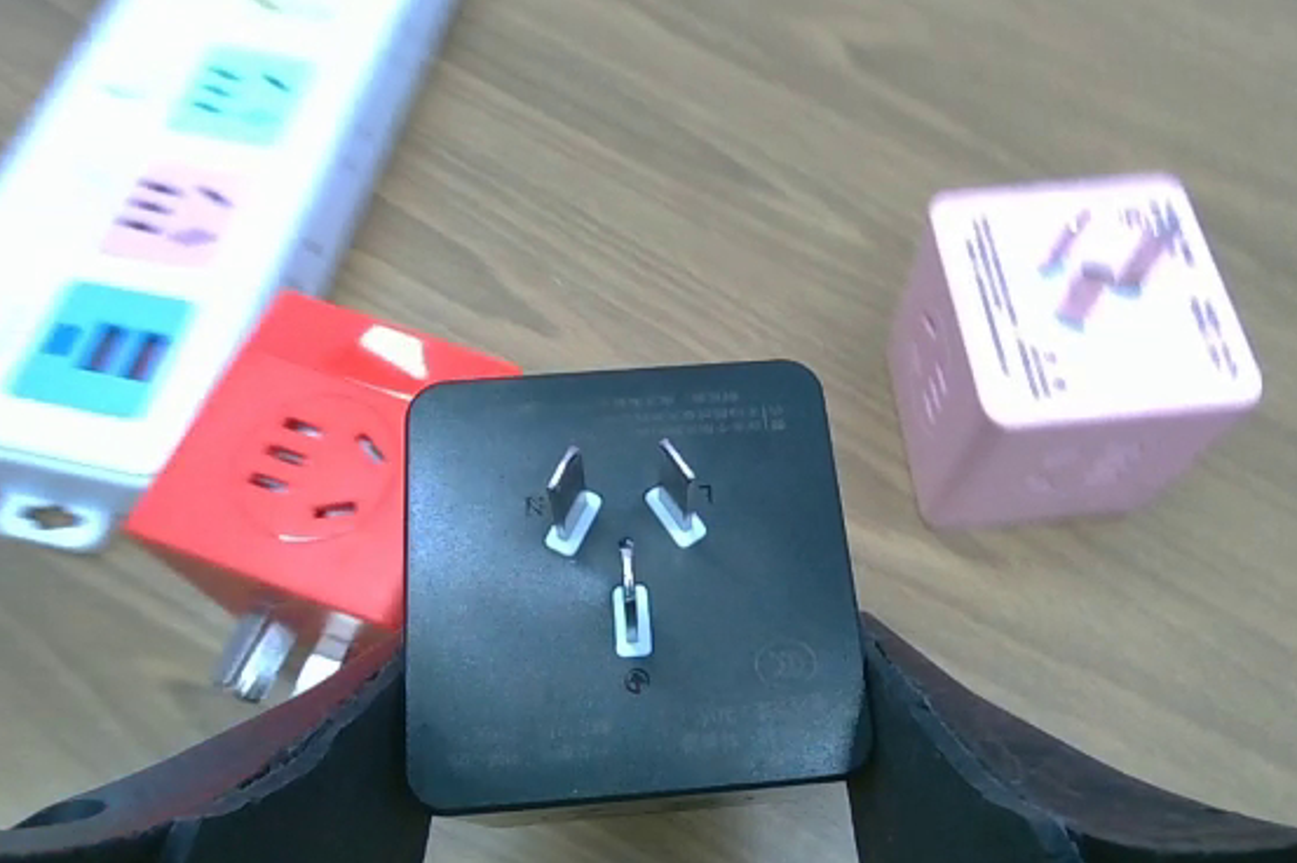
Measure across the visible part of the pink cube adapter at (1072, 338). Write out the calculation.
Real span ≈ 8.1 cm
Endpoints: (1054, 181), (1092, 514)
Span in pixels = √((1092 − 1054)² + (514 − 181)²) = 335 px
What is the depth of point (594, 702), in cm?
11.8
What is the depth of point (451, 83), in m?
0.295
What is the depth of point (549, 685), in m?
0.119
